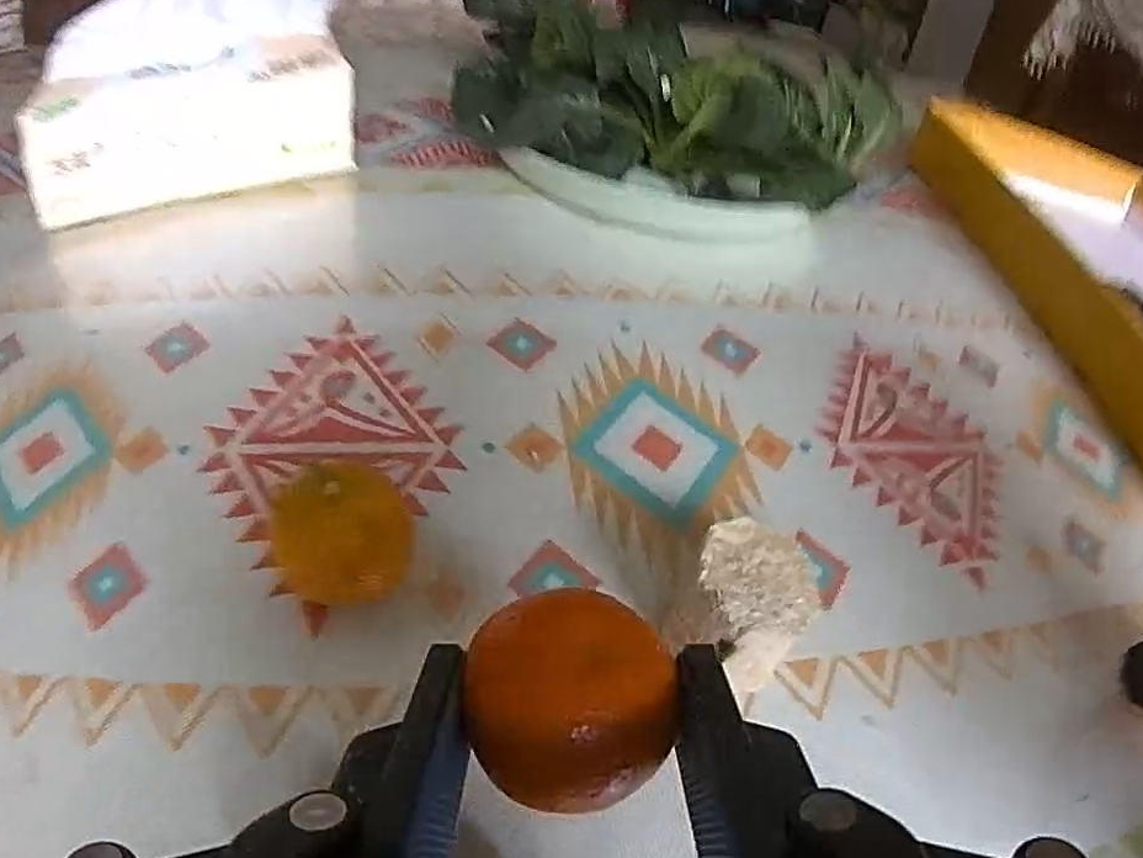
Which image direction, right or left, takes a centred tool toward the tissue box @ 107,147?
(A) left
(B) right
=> A
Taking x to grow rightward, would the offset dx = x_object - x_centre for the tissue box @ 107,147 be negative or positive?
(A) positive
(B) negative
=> B
